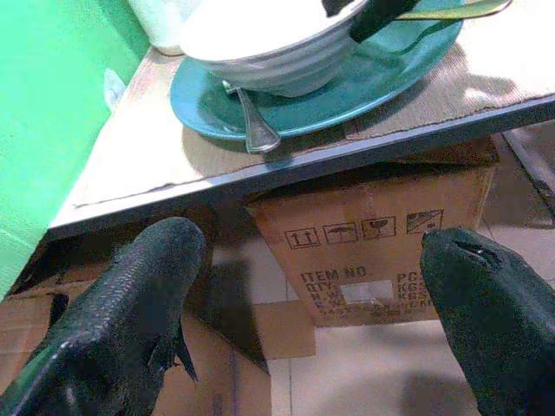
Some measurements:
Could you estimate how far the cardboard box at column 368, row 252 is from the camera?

Close to 59.7 centimetres.

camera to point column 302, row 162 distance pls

Its depth is about 24.4 centimetres.

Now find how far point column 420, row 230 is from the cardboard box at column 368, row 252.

Estimated: 9.5 centimetres.

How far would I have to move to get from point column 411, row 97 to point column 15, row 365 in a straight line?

Looks like 52.5 centimetres.

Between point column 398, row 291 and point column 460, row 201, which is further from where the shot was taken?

I'd go with point column 398, row 291.

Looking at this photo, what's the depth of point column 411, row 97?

The camera is 25.0 centimetres from point column 411, row 97.

